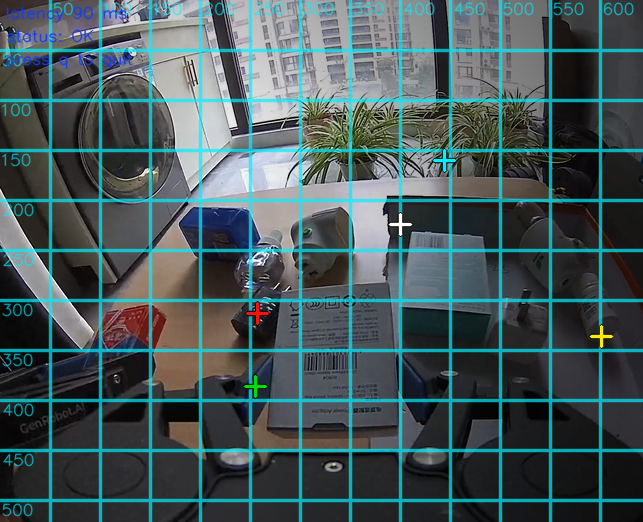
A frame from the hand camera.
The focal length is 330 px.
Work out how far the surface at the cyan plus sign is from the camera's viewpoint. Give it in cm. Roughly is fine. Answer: ~104 centimetres
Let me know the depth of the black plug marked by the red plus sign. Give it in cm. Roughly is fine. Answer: ~26 centimetres
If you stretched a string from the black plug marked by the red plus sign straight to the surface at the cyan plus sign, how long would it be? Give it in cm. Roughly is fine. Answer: ~98 centimetres
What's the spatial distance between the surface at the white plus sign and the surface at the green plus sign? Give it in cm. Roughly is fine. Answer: ~26 centimetres
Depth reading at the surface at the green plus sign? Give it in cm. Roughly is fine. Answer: ~11 centimetres
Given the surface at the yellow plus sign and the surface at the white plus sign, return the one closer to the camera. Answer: the surface at the yellow plus sign
